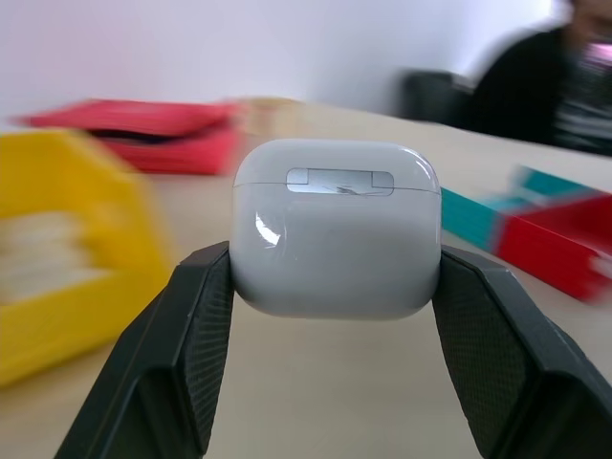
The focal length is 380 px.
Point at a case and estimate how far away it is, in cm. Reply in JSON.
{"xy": [337, 228], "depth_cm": 8.6}
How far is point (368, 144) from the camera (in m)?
0.09
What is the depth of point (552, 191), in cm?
43.6
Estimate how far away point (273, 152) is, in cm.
9.0
